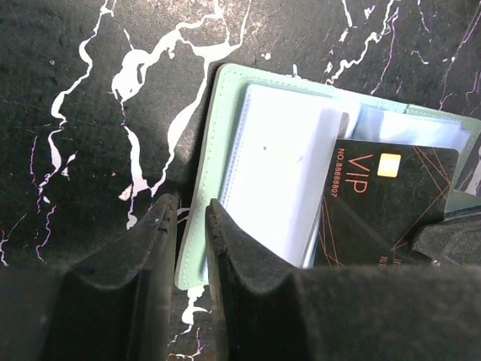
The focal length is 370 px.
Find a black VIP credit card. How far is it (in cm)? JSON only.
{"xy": [388, 181], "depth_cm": 16.7}
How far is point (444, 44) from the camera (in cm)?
17.9
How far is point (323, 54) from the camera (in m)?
0.161
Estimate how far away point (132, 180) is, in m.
0.154
